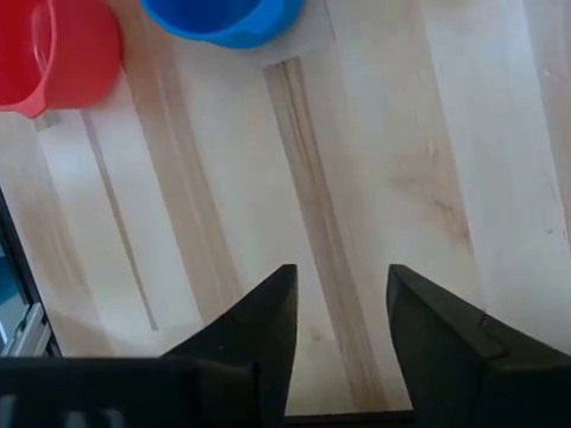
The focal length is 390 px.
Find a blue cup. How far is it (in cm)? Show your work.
Pixel: (204, 24)
Opposite edges: (159, 24), (290, 24)
Span in pixels = 290 − 159 = 131 px
True span ≈ 6.0 cm
Distance from the camera = focal length × true span / span in pixels = 390 × 6.0 / 131 = 17.9 cm
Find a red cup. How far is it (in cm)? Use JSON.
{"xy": [30, 51], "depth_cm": 23.6}
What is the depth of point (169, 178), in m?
0.244
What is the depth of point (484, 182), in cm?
18.9
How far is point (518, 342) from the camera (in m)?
0.065
